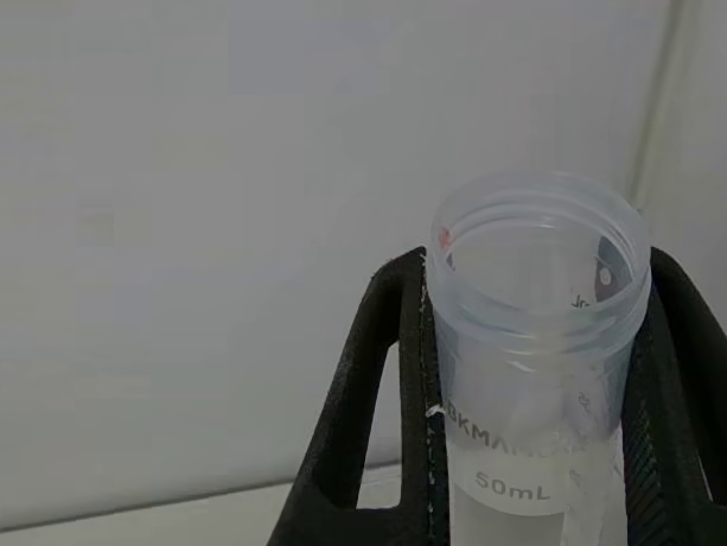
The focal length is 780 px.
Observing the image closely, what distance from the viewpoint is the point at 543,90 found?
317mm

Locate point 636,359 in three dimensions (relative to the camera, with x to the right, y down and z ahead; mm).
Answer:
(50, 16, 137)

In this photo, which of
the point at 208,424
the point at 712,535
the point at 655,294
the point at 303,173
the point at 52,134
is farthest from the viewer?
the point at 208,424

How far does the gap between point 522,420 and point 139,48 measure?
20.2cm

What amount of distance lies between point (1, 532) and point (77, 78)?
26.7cm

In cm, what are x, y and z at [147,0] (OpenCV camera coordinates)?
(-7.0, -9.0, 27.0)

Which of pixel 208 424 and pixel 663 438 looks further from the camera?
pixel 208 424

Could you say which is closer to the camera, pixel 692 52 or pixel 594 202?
pixel 594 202

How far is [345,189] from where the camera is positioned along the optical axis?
0.330 m

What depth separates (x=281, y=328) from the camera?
0.373 metres

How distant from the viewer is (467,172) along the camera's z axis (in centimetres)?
33.6

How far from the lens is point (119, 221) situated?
321 mm

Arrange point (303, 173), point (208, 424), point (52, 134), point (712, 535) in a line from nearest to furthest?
point (712, 535), point (52, 134), point (303, 173), point (208, 424)

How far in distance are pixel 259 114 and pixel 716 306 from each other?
0.204 metres

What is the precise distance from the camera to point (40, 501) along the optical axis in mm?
420

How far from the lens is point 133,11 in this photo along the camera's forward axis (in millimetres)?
271

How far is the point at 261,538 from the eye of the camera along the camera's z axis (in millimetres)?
413

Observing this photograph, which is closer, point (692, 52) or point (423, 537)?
point (423, 537)

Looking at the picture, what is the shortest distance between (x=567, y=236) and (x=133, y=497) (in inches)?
13.47

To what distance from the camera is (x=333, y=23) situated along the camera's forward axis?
285mm

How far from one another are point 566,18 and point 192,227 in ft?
0.563

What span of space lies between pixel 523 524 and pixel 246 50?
0.198m

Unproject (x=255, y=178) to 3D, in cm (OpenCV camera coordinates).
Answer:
(-4.2, -3.7, 31.9)
